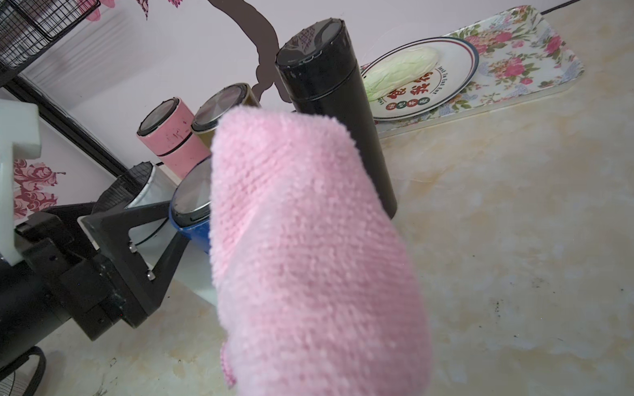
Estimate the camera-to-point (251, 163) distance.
6.5 cm.
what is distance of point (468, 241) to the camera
31.6 cm.
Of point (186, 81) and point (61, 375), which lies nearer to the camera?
Point (61, 375).
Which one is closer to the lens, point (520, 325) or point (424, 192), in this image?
Point (520, 325).
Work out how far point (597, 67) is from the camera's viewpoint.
39.1 cm.
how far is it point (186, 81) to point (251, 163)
67.2 cm.
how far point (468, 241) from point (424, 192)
8.1 cm.
